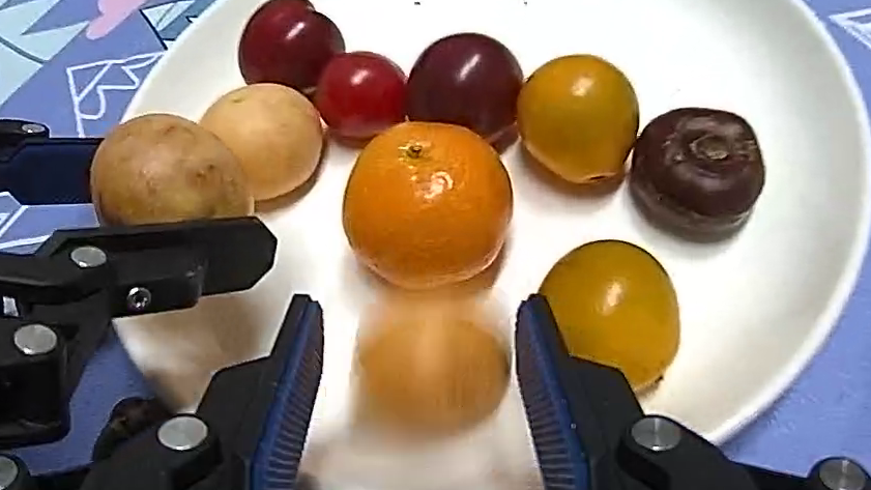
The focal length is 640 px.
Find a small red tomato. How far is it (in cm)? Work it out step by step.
Location: (359, 89)
Endpoints: (315, 96), (405, 96)
Apparent span = 405 - 315 = 90 px
Actual span ≈ 3.1 cm
Distance from the camera = focal length × actual span / apparent span = 640 × 3.1 / 90 = 22.0 cm
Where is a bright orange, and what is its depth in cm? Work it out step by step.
Location: (428, 192)
Endpoints: (343, 205), (512, 205)
Apparent span = 512 - 343 = 169 px
Actual span ≈ 4.6 cm
Distance from the camera = focal length × actual span / apparent span = 640 × 4.6 / 169 = 17.4 cm
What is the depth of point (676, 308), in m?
0.140
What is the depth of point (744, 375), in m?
0.128
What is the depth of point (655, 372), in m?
0.135
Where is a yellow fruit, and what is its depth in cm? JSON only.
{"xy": [612, 295], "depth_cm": 13.5}
